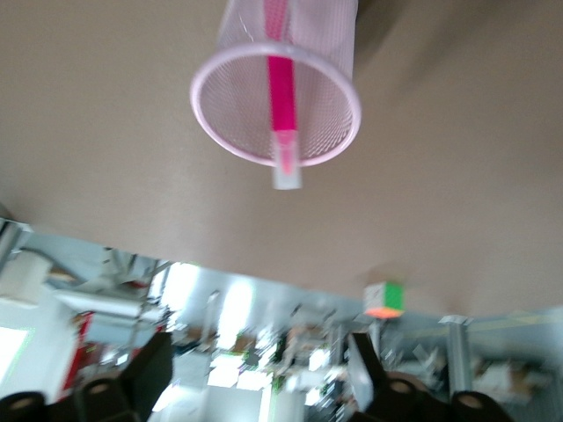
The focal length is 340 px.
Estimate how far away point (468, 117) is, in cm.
28.4
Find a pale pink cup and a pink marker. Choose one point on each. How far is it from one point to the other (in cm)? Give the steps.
Pale pink cup: pixel (334, 132), depth ~ 18.0 cm
Pink marker: pixel (280, 88), depth ~ 16.2 cm
Difference across the image ~ 3.3 cm
Depth difference = 18.0 - 16.2 = 1.8 cm
Total distance = sqrt(difference across the image**2 + depth difference**2) = sqrt(3.3**2 + 1.8**2) = 3.8 cm
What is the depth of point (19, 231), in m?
0.678
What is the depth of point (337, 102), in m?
0.171
